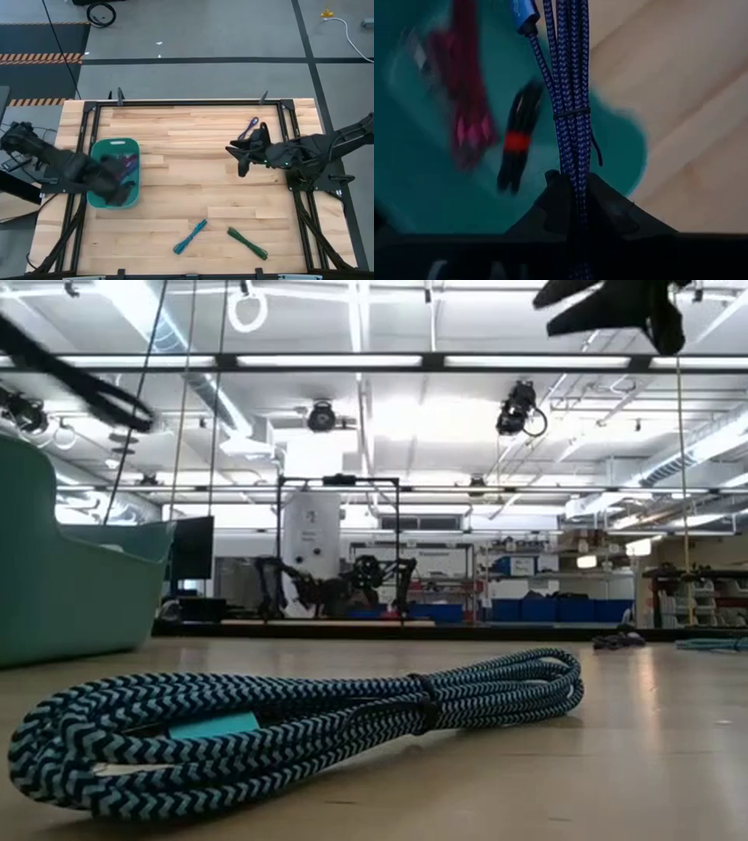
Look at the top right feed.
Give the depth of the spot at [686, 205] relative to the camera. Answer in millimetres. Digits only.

333

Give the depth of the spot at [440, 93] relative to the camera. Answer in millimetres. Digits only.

284

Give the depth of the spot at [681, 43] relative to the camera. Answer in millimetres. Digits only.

302

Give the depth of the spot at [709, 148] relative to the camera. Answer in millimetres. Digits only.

323

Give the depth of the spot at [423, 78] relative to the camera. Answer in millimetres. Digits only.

282

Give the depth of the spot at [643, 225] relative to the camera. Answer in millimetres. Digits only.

63

